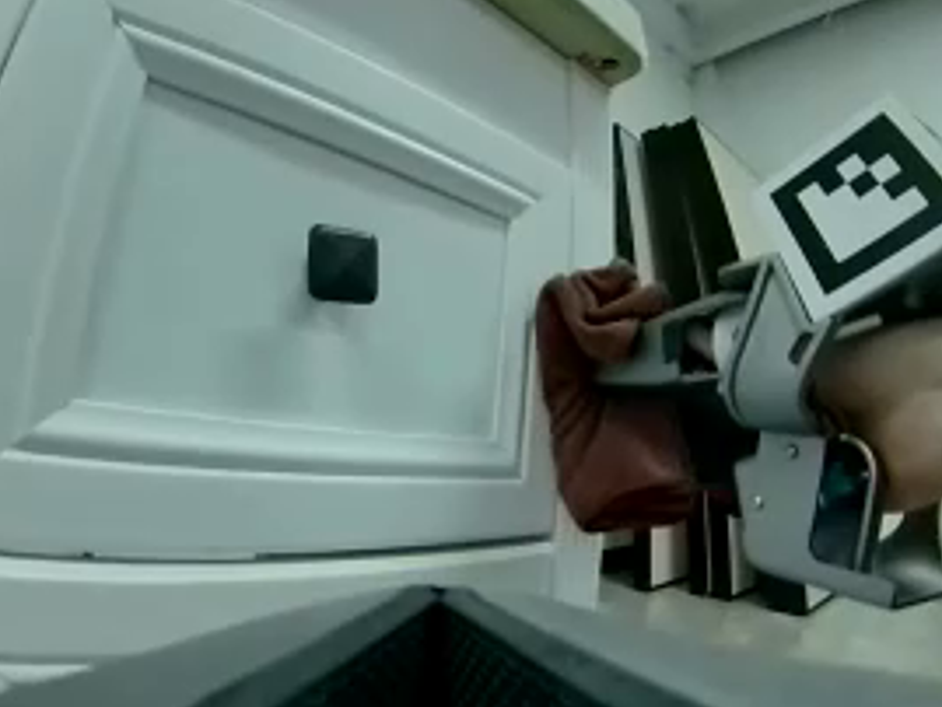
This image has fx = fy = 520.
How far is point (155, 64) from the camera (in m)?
0.182
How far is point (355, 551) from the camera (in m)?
0.217
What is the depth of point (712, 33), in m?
2.489
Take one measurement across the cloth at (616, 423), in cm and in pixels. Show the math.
Physical size ~ 13.4 cm
Opposite edges: (594, 270), (632, 526)
Size in the image = sqrt((632 - 594)**2 + (526 - 270)**2) = 259 px
